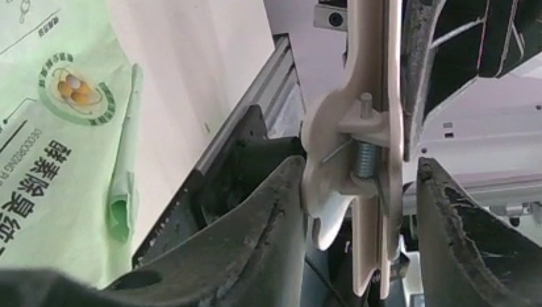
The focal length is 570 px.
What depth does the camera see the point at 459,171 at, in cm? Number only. 50.1
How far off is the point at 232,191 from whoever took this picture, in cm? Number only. 54.9
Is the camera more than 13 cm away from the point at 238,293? no
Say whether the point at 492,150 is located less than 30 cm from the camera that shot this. no
